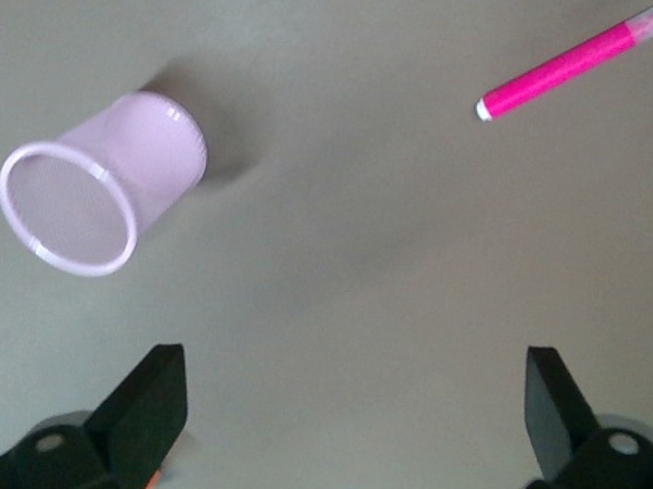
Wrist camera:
### Which direction, right or left, do you sweep the pink cup located at (x=81, y=194) to get it closer to the gripper, as the camera sees it?
right

### Suppose the pink cup located at (x=81, y=194) and a cup placed at the exact middle of the image trade positions. Which way does the cup travel, right or left?
left

